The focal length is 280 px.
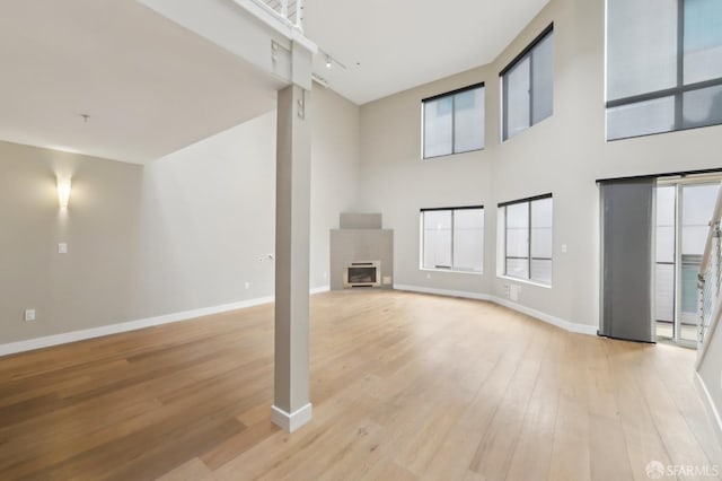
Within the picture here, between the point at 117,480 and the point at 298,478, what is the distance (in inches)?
40.5

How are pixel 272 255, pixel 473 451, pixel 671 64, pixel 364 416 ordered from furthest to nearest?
pixel 272 255, pixel 671 64, pixel 364 416, pixel 473 451

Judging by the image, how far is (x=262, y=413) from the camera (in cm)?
223

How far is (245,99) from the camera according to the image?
2.34 m

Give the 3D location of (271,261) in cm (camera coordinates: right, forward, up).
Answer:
(-194, 609, -45)

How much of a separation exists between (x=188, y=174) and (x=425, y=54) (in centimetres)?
541

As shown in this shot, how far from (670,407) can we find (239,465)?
3.34m

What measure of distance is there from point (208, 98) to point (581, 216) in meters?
5.00

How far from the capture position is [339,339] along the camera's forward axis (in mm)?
3891

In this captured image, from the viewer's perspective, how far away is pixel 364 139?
27.9 feet

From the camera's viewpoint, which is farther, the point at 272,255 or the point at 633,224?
the point at 272,255

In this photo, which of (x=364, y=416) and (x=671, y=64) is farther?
(x=671, y=64)

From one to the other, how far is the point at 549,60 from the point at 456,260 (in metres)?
4.28

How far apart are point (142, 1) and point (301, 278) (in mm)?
1710

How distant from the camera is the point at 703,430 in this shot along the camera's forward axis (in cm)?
203

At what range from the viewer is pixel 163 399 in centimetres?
244

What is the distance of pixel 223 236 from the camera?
539 cm

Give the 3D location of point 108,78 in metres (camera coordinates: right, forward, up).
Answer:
(-1.84, 2.06, 1.18)

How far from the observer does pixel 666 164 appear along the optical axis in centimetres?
363

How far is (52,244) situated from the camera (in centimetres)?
373

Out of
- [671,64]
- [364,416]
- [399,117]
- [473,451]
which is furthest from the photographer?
[399,117]

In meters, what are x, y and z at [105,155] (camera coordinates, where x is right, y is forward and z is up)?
(-3.61, 3.99, 1.20)

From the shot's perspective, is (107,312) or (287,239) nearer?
(287,239)
